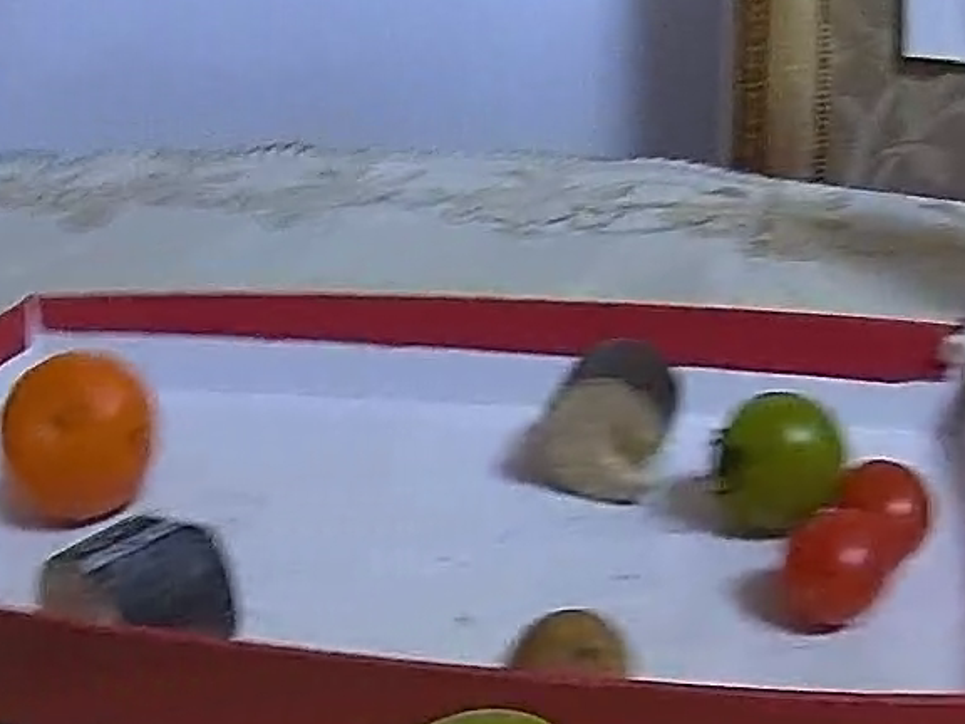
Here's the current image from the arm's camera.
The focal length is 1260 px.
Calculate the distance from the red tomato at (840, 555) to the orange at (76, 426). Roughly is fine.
20 cm

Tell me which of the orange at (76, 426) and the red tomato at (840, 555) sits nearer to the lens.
The red tomato

